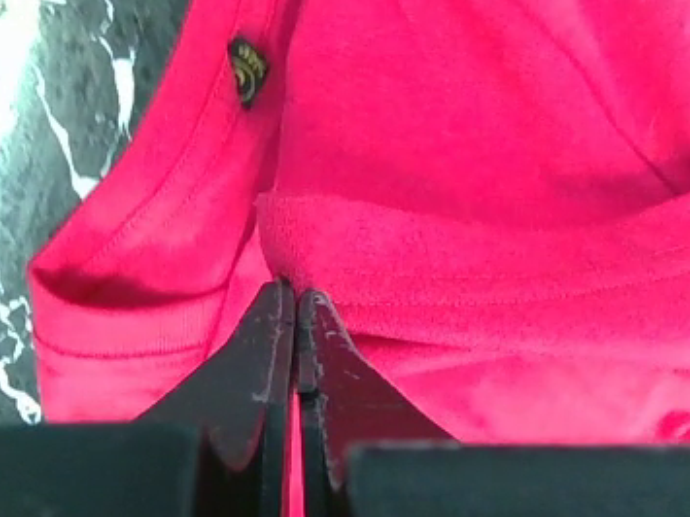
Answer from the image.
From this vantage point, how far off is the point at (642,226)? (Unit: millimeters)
Roughly 212mm from the viewpoint.
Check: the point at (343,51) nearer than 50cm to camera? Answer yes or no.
yes
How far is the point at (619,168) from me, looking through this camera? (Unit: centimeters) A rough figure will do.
About 21cm from the camera.
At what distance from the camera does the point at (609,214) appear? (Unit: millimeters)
I'd say 214mm.
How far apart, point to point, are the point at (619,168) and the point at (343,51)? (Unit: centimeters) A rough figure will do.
My estimate is 8cm.
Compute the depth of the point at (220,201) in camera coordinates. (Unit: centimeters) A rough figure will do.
20cm, roughly.
